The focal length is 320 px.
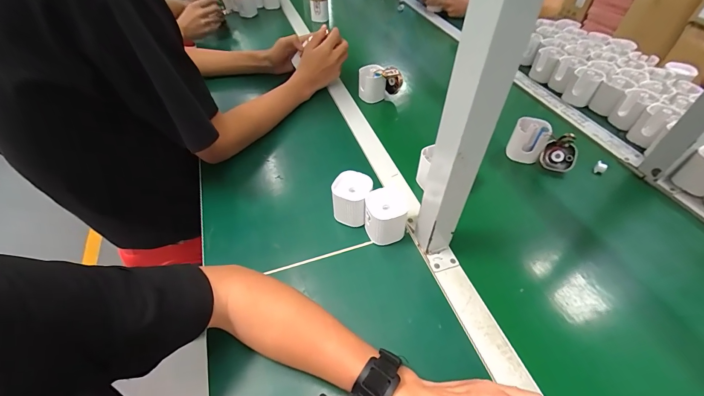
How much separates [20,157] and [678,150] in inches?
41.81

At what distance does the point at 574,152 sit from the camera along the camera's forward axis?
56.9cm

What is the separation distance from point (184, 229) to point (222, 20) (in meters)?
0.783

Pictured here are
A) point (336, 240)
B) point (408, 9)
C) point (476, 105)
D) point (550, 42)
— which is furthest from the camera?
point (408, 9)

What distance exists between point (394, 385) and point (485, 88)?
27.9cm

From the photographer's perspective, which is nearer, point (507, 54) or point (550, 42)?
point (507, 54)

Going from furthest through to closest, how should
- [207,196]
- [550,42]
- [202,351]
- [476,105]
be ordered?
[202,351] > [550,42] > [207,196] > [476,105]

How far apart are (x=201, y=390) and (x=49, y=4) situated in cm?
109.1

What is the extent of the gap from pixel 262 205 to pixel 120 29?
290mm

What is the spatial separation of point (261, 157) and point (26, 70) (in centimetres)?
32.7

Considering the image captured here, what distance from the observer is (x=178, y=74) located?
0.424m

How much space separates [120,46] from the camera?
366 millimetres

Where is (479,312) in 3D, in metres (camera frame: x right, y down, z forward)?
(0.160, 0.144, 0.404)

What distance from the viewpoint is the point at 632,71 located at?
70.0 centimetres

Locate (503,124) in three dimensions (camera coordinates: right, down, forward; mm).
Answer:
(409, -199, 868)

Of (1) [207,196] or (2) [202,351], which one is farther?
(2) [202,351]

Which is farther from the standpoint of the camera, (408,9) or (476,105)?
(408,9)

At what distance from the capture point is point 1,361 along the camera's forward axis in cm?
19.5

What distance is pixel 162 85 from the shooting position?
1.337ft

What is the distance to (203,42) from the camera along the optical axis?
1078 millimetres

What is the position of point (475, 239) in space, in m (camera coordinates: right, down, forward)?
(0.192, 0.064, 0.499)

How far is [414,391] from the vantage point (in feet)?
0.999

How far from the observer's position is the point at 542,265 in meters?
0.563
